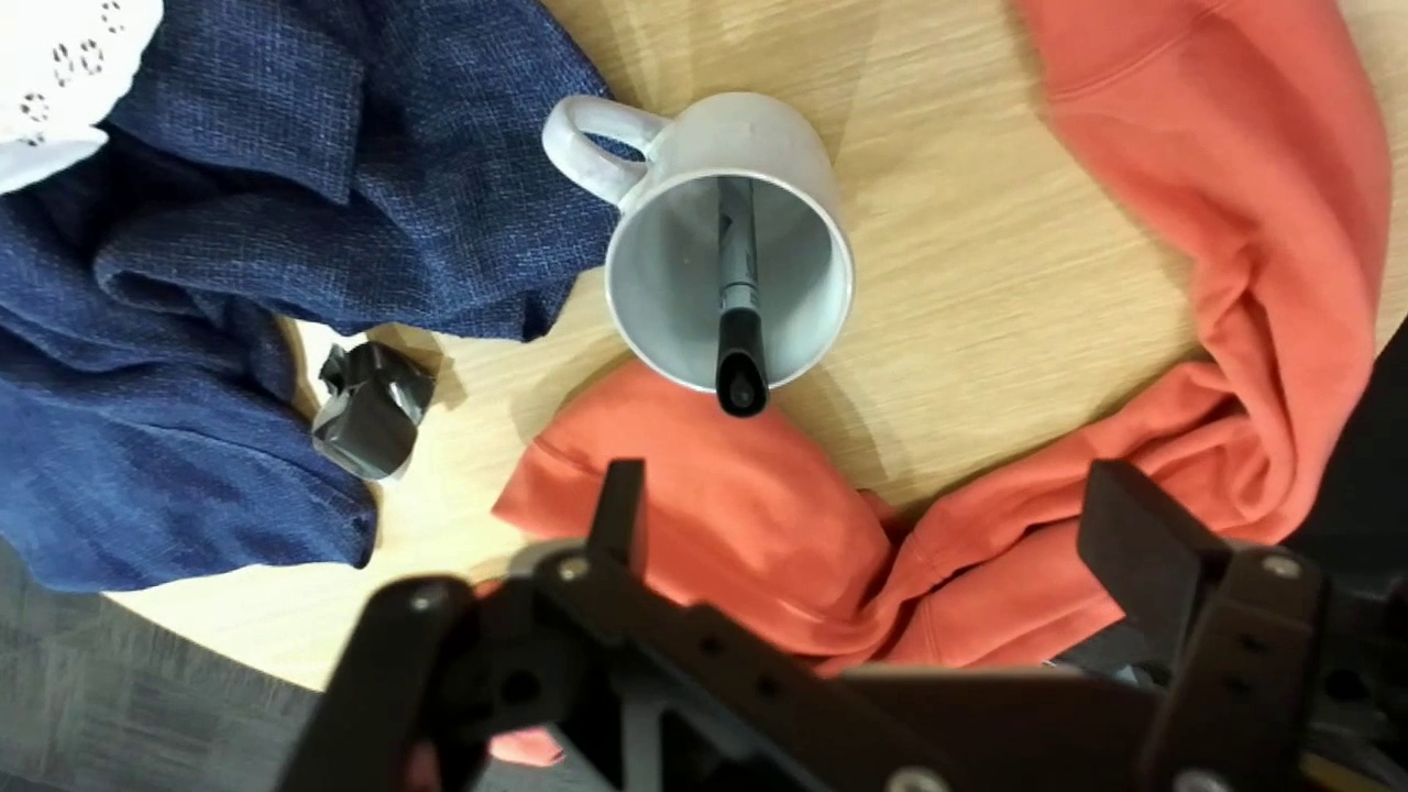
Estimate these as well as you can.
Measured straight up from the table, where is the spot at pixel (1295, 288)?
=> About 3 cm.
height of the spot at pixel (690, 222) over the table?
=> About 3 cm.
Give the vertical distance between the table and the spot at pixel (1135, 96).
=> About 3 cm.
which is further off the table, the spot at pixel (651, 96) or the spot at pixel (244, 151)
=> The spot at pixel (244, 151).
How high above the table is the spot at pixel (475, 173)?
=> About 2 cm.
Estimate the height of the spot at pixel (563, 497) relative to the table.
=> About 5 cm.
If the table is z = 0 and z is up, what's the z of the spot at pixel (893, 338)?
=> About 0 cm.
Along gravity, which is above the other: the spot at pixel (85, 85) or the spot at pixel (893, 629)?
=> The spot at pixel (85, 85).
